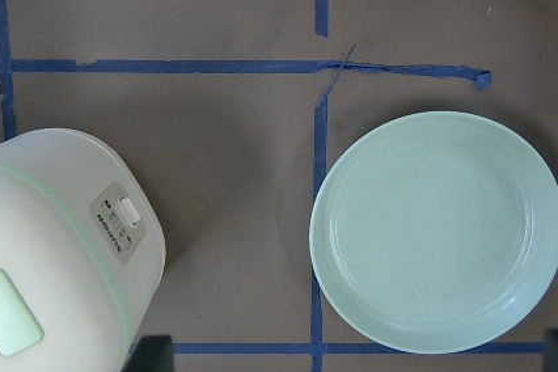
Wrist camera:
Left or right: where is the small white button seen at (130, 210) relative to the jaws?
left

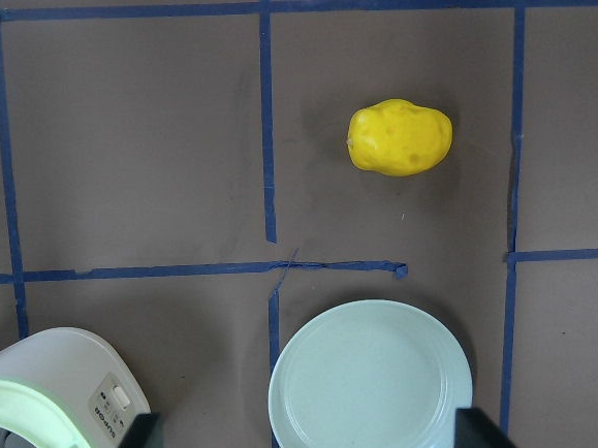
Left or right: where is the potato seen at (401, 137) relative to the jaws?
right

